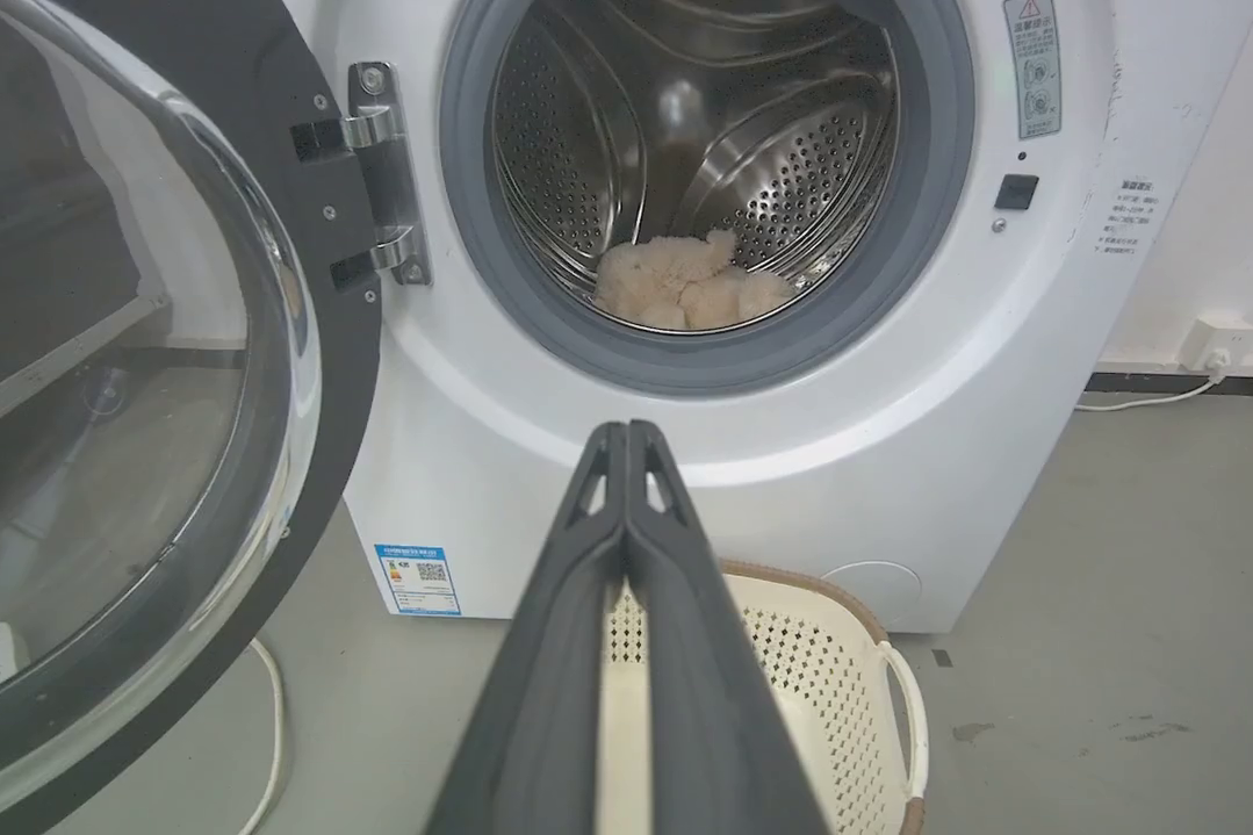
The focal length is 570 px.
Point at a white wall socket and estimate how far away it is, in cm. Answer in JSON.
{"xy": [1221, 332], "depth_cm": 94.9}
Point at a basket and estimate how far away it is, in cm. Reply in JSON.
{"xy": [828, 657], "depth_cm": 52.5}
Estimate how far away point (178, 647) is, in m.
0.228
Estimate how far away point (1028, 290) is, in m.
0.390
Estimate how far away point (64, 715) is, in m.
0.218
